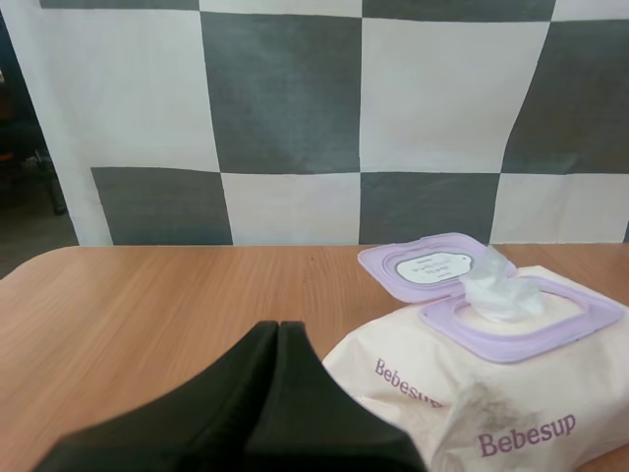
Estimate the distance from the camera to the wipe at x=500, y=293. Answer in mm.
221
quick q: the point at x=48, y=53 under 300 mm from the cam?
No
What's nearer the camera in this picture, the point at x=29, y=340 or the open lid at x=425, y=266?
open lid at x=425, y=266
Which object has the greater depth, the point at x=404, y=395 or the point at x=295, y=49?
point at x=295, y=49
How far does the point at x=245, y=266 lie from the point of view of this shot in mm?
418
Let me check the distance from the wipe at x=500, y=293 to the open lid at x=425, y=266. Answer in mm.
68
